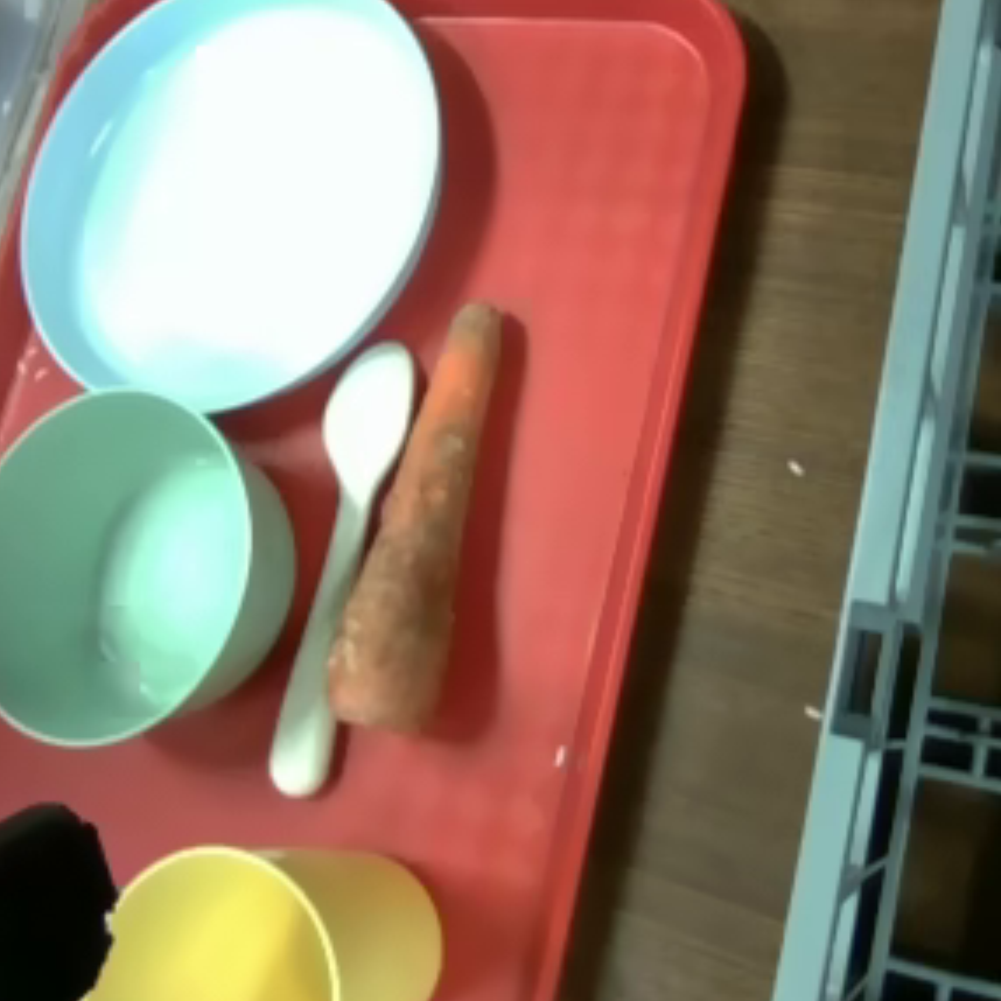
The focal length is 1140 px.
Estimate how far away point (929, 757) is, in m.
0.317
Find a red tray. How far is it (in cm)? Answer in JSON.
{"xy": [586, 54], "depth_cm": 41.5}
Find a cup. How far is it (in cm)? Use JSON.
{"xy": [274, 960], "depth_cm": 34.4}
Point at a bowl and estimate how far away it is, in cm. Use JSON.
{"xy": [127, 551], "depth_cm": 41.6}
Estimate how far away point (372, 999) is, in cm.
29.9
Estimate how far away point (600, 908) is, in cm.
34.5
